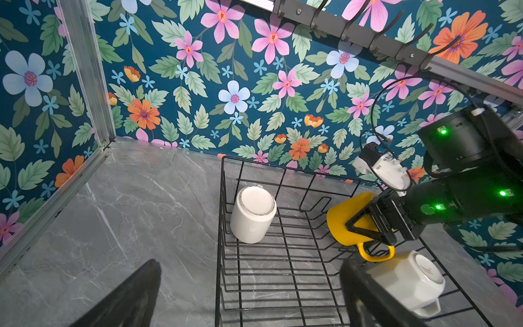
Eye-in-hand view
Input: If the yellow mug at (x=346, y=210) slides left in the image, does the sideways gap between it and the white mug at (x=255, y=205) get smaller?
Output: Yes
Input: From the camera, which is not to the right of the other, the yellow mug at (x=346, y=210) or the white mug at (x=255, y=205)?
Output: The white mug
